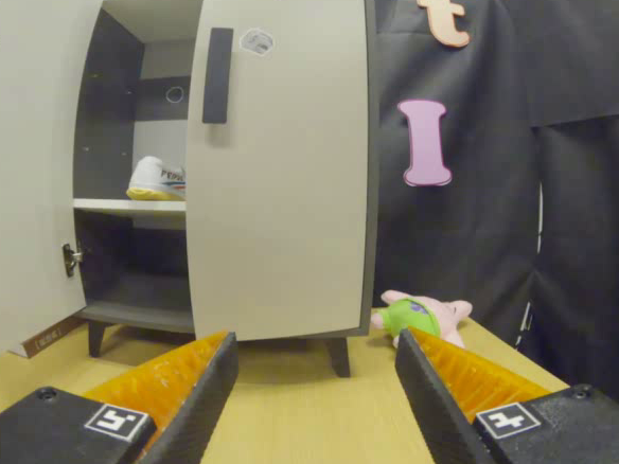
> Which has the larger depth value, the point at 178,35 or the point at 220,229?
The point at 178,35.
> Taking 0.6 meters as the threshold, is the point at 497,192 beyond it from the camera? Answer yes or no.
Yes.
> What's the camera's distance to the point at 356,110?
0.465 meters.
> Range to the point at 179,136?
0.718 meters.
